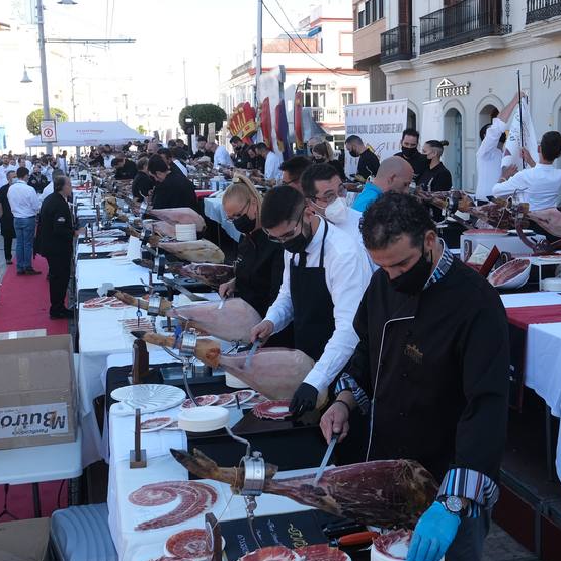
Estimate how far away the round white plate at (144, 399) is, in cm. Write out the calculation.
Opposite edges: (112, 398), (186, 394)
Actual size ~ 32.0 cm
Size in pixels = sqrt((186 - 112)**2 + (398 - 394)**2) = 74 px
Focal length ~ 820 px
Distance from the camera = focal length * actual size / size in pixels = 820 * 32.0 / 74 = 354.6 cm
